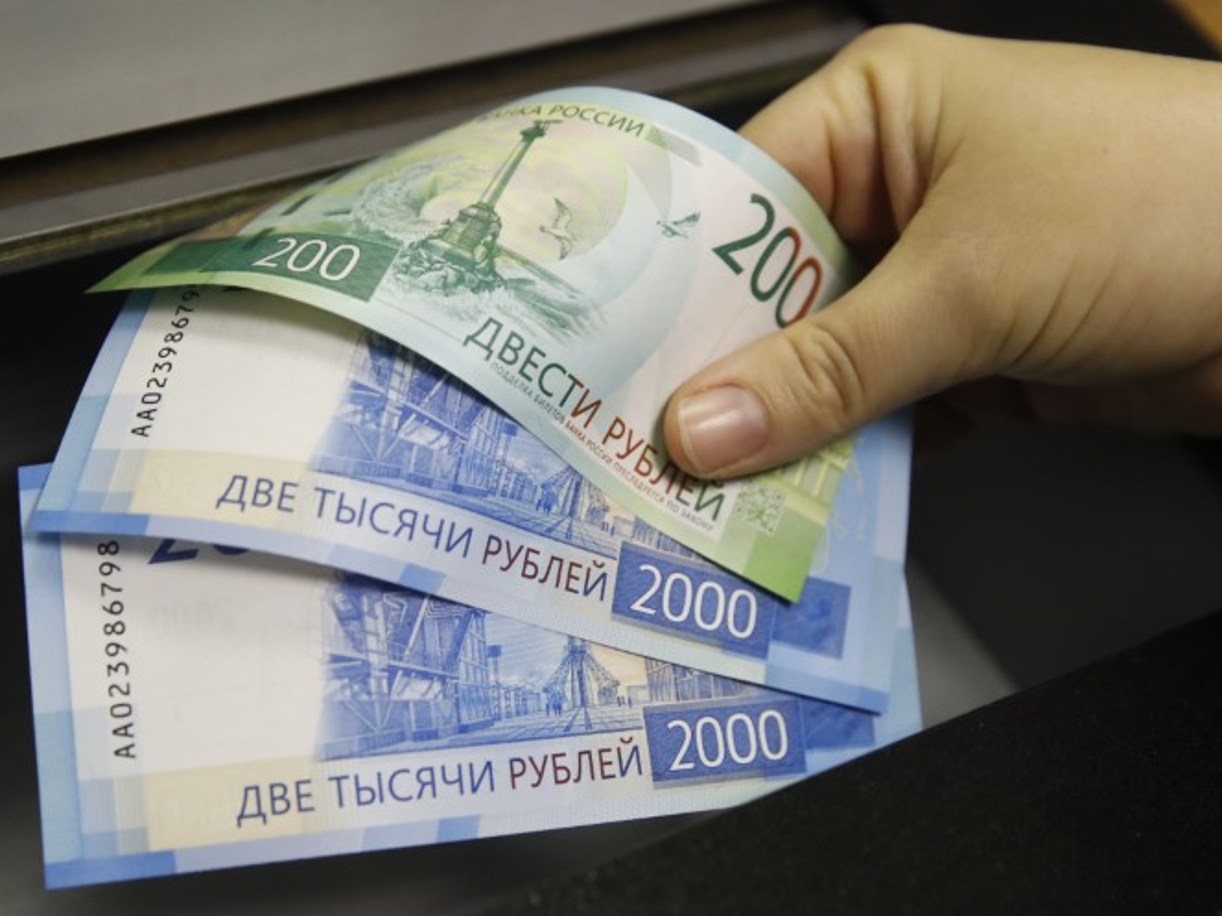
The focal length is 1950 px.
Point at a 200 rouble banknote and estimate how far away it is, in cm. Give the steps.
Position in the image: (568, 288)
Opposite edges: (164, 244), (839, 459)
Apparent size = √((839 - 164)² + (459 - 244)²) = 708 px
Actual size ≈ 12.4 cm
Depth = focal length · actual size / apparent size = 1950 · 12.4 / 708 = 34.2 cm
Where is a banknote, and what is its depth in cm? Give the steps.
Position in the image: (360, 717)
Opposite edges: (35, 695), (905, 732)
Apparent size = √((905 - 35)² + (732 - 695)²) = 871 px
Actual size ≈ 14.1 cm
Depth = focal length · actual size / apparent size = 1950 · 14.1 / 871 = 31.6 cm
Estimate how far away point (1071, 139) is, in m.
0.35
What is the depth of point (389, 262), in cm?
32.5
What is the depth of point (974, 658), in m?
0.38
